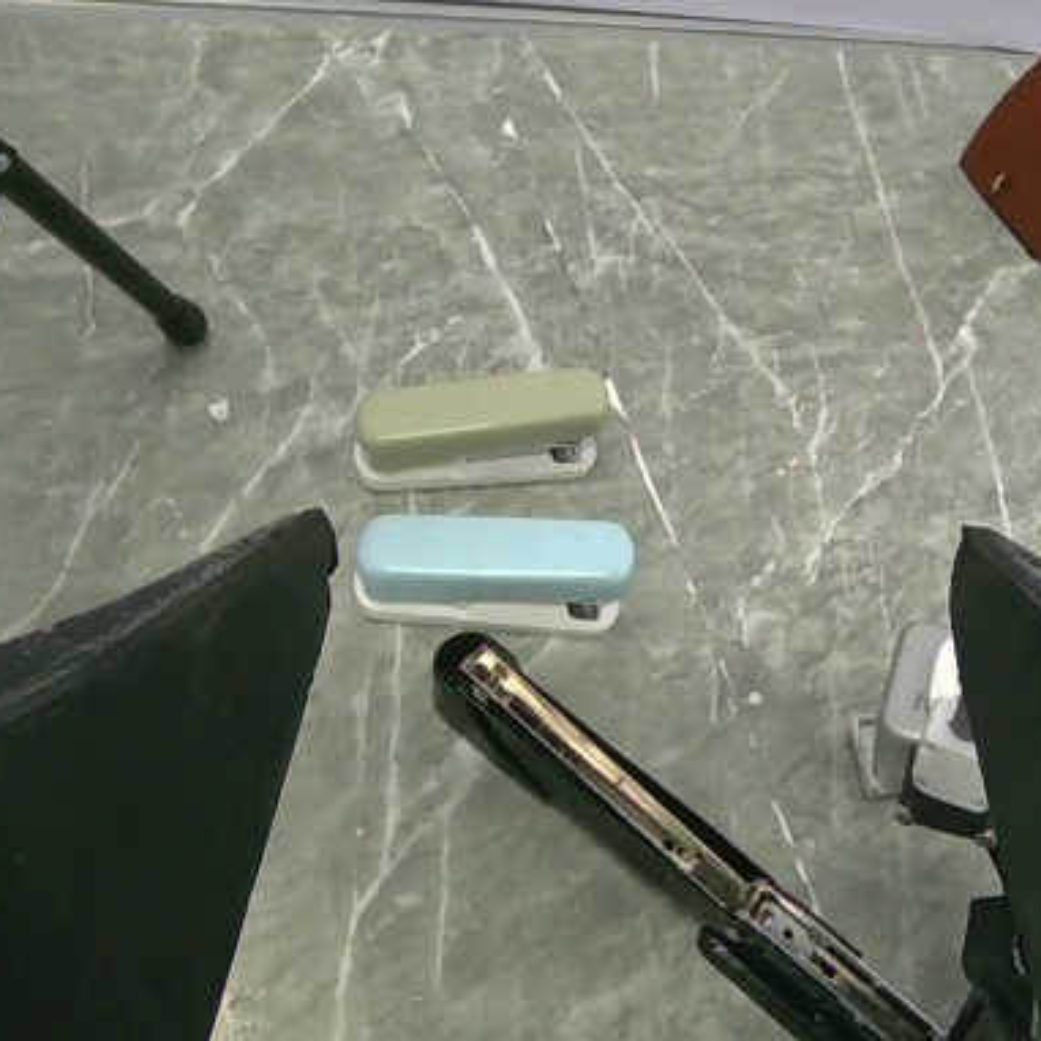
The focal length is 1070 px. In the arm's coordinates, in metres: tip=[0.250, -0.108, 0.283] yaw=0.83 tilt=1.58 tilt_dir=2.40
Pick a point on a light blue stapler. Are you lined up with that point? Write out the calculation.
Light blue stapler: pixel (500, 573)
Going straight down, the gripper lands at: (411, 979)
Gap right in the picture: about 0.006 m
Gap up in the picture: about 0.130 m
Picture right, in the arm's axes = (cos(yaw), sin(yaw)) = (cos(0.83), sin(0.83)) = (0.675, 0.738)
Picture up, in the arm's axes = (-sin(yaw), cos(yaw)) = (-0.738, 0.675)
Move = gap right * picture right + gap up * picture up = 0.006 * (0.675, 0.738) + 0.130 * (-0.738, 0.675) = (-0.092, 0.092) m
Goal = tip + move = (0.250, -0.108) + (-0.092, 0.092) = (0.158, -0.016) m
Distance to move = sqrt((-0.092)^2 + 0.092^2) = 0.130 m
Lined up (within 0.02 m)? 0.130 >= 0.02, so no
